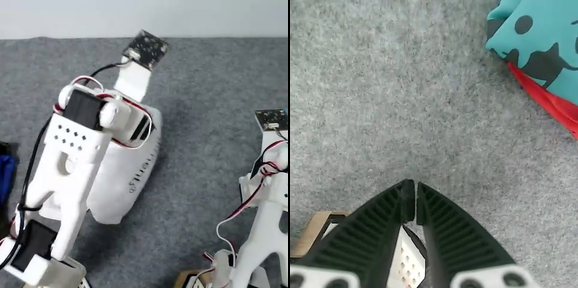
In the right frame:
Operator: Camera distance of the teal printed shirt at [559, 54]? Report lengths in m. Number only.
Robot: 0.163
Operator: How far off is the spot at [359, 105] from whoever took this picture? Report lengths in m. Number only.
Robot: 0.211
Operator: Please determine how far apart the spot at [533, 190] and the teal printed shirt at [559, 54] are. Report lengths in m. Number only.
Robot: 0.123
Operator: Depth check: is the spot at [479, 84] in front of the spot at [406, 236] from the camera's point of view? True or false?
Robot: true
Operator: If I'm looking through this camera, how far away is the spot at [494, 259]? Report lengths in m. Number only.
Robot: 0.084
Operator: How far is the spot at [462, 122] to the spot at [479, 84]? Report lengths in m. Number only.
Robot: 0.032
